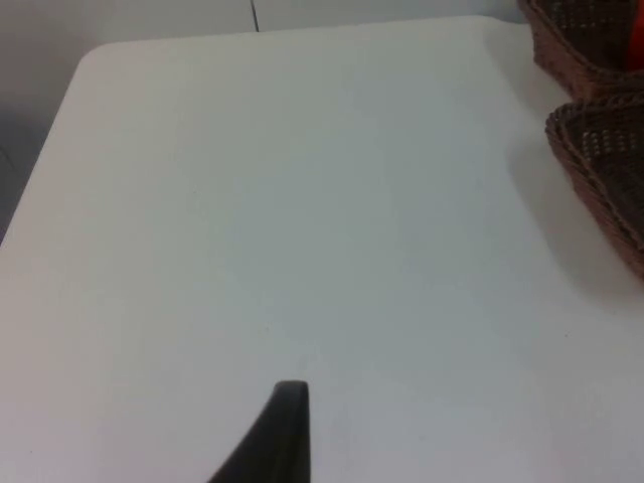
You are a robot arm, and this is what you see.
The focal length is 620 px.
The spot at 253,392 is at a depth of 44.5 cm.
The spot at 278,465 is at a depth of 8.2 cm.
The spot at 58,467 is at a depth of 42.0 cm.
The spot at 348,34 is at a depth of 74.0 cm.
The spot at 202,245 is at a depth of 54.1 cm.
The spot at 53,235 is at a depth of 56.1 cm.
